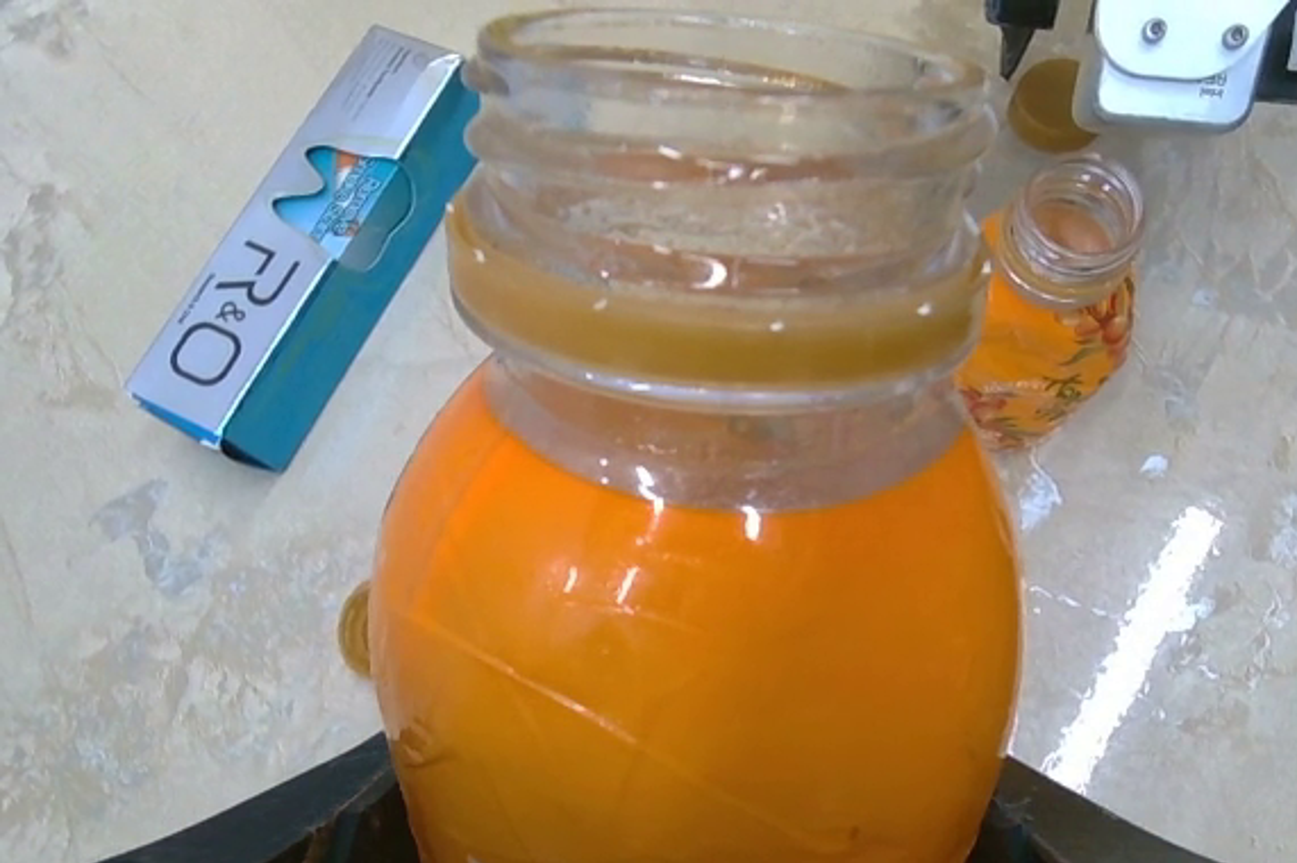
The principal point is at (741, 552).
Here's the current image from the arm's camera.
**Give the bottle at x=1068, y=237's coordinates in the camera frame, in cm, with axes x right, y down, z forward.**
(9.4, -9.0, 25.1)

